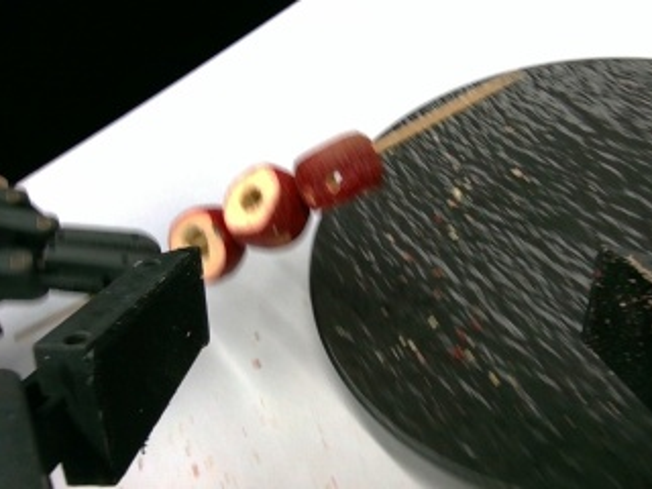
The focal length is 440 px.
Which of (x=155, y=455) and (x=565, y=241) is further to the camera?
(x=155, y=455)

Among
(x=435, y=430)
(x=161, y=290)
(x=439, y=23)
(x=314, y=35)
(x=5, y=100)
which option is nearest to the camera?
(x=161, y=290)

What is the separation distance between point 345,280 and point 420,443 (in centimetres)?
7.6

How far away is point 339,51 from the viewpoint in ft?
1.259

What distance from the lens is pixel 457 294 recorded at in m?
0.174

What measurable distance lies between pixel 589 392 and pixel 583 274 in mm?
48

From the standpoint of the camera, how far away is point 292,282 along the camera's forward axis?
9.00 inches

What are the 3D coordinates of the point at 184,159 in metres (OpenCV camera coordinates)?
(-0.111, -0.067, 0.359)

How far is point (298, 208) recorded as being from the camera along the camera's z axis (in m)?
0.156

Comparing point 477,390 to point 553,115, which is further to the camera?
point 553,115

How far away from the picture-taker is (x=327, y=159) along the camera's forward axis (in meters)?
0.146

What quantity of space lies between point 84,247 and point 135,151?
0.752 feet

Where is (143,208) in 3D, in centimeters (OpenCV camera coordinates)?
(-13.1, -2.6, 33.2)

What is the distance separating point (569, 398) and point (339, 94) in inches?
10.56

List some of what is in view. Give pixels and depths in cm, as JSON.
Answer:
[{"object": "plate", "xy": [563, 204], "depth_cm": 18.1}]

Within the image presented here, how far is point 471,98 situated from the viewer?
226 mm

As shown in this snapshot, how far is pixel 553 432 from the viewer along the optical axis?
0.124m

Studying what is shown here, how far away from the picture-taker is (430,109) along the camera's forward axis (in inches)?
9.29
